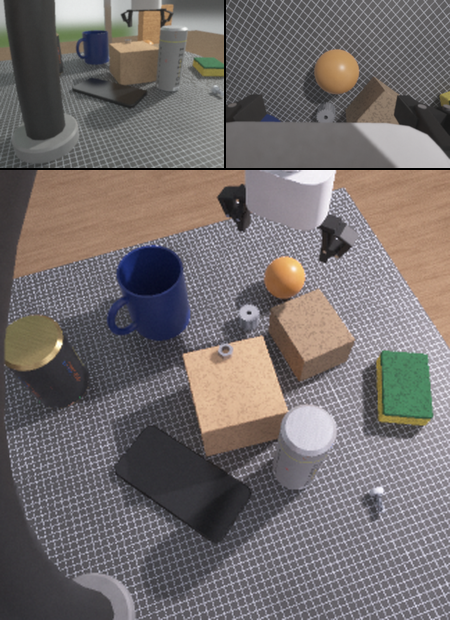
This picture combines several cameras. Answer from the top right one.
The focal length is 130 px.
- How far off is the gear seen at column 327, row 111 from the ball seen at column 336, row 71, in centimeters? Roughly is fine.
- Approximately 8 cm.
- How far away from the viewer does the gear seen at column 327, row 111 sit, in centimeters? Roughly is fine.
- Approximately 20 cm.
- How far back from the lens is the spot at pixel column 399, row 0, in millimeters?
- Approximately 168 mm.
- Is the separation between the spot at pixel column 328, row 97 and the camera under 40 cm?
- Yep.
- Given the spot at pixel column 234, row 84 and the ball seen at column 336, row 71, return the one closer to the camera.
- The ball seen at column 336, row 71.
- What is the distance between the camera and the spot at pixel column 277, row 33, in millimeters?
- Approximately 183 mm.
